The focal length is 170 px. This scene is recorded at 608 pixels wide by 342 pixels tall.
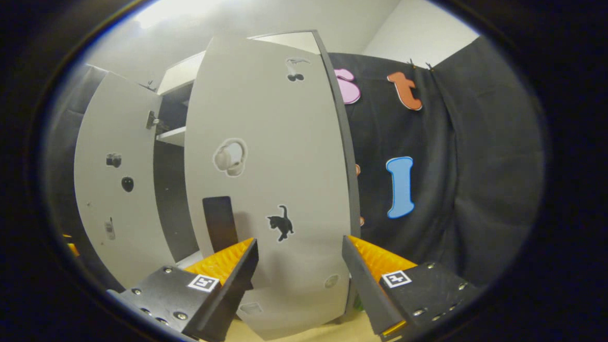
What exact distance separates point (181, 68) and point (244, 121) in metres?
0.424

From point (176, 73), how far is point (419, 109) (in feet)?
3.436

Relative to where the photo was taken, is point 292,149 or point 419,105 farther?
point 419,105

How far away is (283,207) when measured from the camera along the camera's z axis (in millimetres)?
226

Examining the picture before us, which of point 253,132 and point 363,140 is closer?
point 253,132

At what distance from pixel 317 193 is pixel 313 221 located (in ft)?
0.164

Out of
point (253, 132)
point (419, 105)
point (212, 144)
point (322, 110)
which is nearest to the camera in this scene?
point (212, 144)

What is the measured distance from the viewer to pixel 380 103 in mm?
664

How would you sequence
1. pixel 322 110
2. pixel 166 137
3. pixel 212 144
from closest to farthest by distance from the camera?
1. pixel 212 144
2. pixel 322 110
3. pixel 166 137

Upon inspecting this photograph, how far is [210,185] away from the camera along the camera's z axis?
180mm

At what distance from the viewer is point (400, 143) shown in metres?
0.667

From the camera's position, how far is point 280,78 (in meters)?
0.243

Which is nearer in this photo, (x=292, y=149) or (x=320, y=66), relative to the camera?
(x=292, y=149)

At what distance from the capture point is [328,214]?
260mm

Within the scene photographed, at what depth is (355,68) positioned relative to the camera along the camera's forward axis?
66.9 cm

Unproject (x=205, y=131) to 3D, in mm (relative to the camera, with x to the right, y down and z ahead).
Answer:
(-125, -58, 181)

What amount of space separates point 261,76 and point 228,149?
0.493 feet

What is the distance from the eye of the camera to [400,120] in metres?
0.663

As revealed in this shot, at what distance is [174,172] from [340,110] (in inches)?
19.64

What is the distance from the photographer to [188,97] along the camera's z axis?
39.1 centimetres

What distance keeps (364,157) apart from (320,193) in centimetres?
48.6

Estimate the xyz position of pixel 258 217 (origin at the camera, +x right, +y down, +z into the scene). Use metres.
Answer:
(-0.060, 0.070, 0.207)

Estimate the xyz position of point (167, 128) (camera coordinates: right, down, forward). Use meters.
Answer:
(-0.410, -0.147, 0.365)
